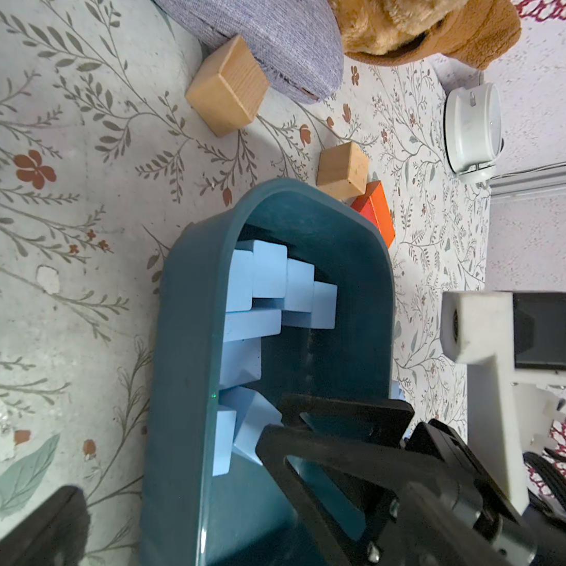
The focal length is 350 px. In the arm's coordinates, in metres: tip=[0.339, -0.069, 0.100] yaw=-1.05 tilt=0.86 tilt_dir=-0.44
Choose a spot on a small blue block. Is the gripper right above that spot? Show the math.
Small blue block: at (227, 456)
Spot straight below the gripper: (107, 417)
Error right in the image ≈ 0.048 m
Error up in the image ≈ -0.023 m
Image right, in the arm's axes = (cos(yaw), sin(yaw)) = (cos(-1.05), sin(-1.05)) = (0.498, -0.867)
Image up, in the arm's axes = (-sin(yaw), cos(yaw)) = (0.867, 0.498)
Move = error right × image right + error up × image up = 0.048 × (0.498, -0.867) + (-0.023) × (0.867, 0.498) = (0.004, -0.053) m
Target = tip + move = (0.339, -0.069) + (0.004, -0.053) = (0.343, -0.122) m
Length of the move = √(0.004² + (-0.053)²) = 0.053 m
Lined up (within 0.02 m)? 0.053 ≥ 0.02, so no
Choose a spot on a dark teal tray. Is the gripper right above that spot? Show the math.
Dark teal tray: at (227, 560)
Spot straight below the gripper: (107, 417)
Error right in the image ≈ 0.070 m
Error up in the image ≈ -0.098 m
Image right, in the arm's axes = (cos(yaw), sin(yaw)) = (cos(-1.05), sin(-1.05)) = (0.498, -0.867)
Image up, in the arm's axes = (-sin(yaw), cos(yaw)) = (0.867, 0.498)
Move = error right × image right + error up × image up = 0.070 × (0.498, -0.867) + (-0.098) × (0.867, 0.498) = (-0.050, -0.109) m
Target = tip + move = (0.339, -0.069) + (-0.050, -0.109) = (0.289, -0.178) m
Length of the move = √((-0.050)² + (-0.109)²) = 0.120 m
Lined up (within 0.02 m)? 0.120 ≥ 0.02, so no
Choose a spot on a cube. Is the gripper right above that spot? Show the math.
Cube: at (227, 89)
Spot straight below the gripper: (107, 417)
Error right in the image ≈ 0.051 m
Error up in the image ≈ 0.154 m
Image right, in the arm's axes = (cos(yaw), sin(yaw)) = (cos(-1.05), sin(-1.05)) = (0.498, -0.867)
Image up, in the arm's axes = (-sin(yaw), cos(yaw)) = (0.867, 0.498)
Move = error right × image right + error up × image up = 0.051 × (0.498, -0.867) + 0.154 × (0.867, 0.498) = (0.159, 0.032) m
Target = tip + move = (0.339, -0.069) + (0.159, 0.032) = (0.498, -0.037) m
Length of the move = √(0.159² + 0.032²) = 0.162 m
Lined up (within 0.02 m)? 0.162 ≥ 0.02, so no
